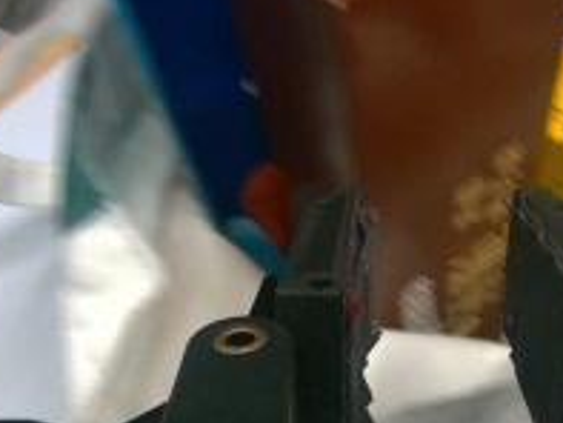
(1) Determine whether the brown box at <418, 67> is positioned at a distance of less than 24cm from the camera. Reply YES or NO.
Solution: YES.
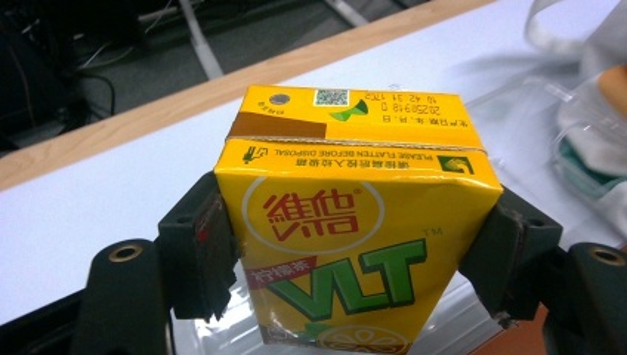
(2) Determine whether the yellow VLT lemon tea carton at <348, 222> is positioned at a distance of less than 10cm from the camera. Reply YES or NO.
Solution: YES.
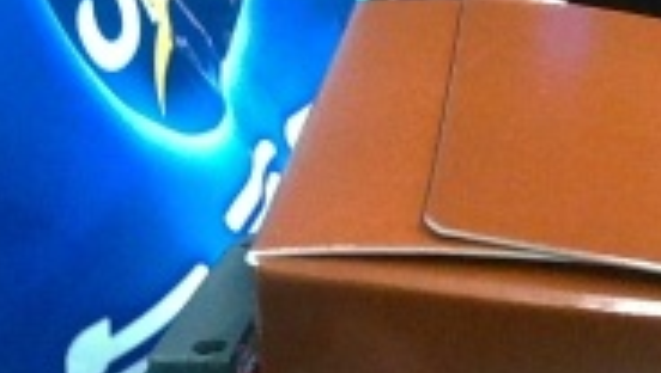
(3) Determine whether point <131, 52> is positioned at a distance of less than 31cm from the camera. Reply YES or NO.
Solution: YES.
